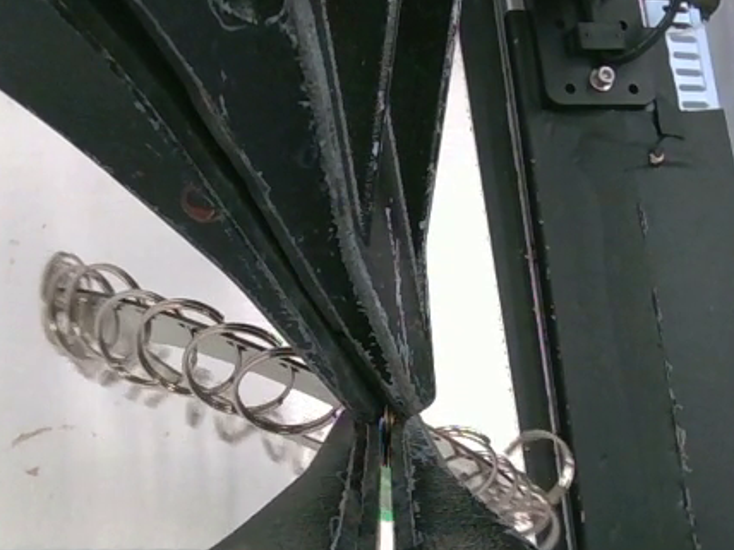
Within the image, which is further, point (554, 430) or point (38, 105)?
point (554, 430)

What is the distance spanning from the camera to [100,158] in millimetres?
98

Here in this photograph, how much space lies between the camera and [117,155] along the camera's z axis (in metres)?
0.097

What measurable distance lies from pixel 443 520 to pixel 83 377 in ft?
0.967

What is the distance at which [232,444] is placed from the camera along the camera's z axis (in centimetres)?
34.9

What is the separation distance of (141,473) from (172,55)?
29.0cm

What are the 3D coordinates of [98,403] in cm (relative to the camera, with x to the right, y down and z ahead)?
(-12.3, 6.0, 34.4)

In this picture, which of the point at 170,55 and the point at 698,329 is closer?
the point at 170,55

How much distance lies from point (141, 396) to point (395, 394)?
250mm

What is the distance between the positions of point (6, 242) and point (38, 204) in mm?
23

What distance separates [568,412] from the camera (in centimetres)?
38.4

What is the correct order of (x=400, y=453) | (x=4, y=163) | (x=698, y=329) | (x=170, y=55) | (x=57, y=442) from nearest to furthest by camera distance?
(x=170, y=55) < (x=400, y=453) < (x=57, y=442) < (x=4, y=163) < (x=698, y=329)

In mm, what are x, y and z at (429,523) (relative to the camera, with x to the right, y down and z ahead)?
(7, 29, 86)

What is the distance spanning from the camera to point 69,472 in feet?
1.098

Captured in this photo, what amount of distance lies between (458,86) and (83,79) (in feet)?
1.139

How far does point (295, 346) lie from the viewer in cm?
12.0

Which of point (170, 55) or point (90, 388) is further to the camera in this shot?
point (90, 388)

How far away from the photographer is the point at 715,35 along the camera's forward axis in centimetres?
46.0

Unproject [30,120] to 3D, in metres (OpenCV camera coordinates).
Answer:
(-0.162, -0.074, 0.370)

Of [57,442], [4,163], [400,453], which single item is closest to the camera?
[400,453]

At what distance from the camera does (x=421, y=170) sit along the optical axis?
13.1 centimetres

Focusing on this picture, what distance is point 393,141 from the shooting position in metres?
0.131

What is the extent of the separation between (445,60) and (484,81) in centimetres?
31.3
